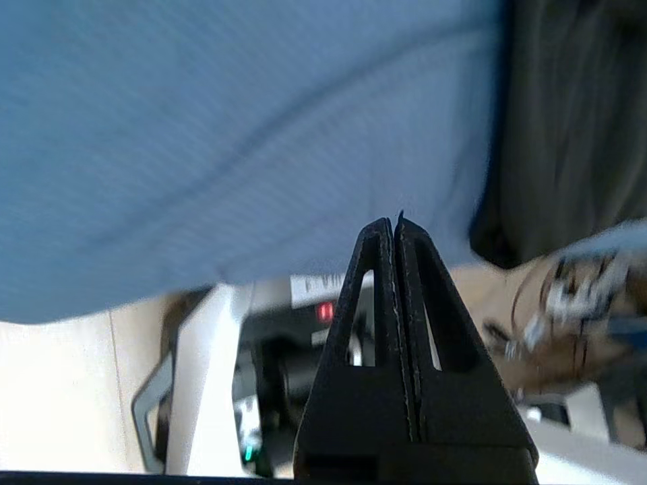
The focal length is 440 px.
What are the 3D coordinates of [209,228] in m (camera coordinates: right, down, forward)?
(-0.066, -0.008, 0.265)

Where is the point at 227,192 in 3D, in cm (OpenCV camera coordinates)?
(-5.5, -2.9, 26.1)

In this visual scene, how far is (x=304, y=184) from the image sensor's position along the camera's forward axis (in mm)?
280

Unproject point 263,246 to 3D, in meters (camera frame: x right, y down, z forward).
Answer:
(-0.038, 0.002, 0.287)

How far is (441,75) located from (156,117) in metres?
0.18

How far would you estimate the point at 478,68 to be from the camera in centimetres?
29.8

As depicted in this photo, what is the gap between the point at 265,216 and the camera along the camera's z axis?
10.93 inches

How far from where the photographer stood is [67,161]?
0.22 metres

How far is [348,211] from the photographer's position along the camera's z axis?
0.30 meters

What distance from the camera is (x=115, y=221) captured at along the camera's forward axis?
0.24 meters

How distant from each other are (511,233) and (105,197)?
0.880 feet

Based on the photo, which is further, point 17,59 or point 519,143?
point 519,143

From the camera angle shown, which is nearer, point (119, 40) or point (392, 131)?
point (119, 40)

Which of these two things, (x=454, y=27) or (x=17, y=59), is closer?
(x=17, y=59)

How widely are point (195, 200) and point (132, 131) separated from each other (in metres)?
0.05

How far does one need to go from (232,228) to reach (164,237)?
3.9 centimetres

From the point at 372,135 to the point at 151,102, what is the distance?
0.437 feet

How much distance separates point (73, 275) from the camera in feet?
0.80

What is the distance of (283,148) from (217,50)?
2.45 inches

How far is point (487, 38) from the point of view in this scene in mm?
291

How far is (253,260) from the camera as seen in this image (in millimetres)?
287
